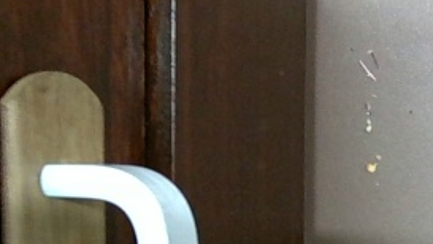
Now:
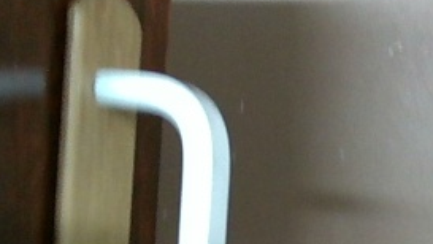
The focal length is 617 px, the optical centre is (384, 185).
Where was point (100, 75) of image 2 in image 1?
moved
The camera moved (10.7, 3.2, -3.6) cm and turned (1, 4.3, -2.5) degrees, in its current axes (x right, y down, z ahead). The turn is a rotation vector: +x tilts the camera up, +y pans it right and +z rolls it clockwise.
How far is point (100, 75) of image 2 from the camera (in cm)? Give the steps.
Same point in image 1: it moved, so can't triangulate
Depth: about 15.3 cm
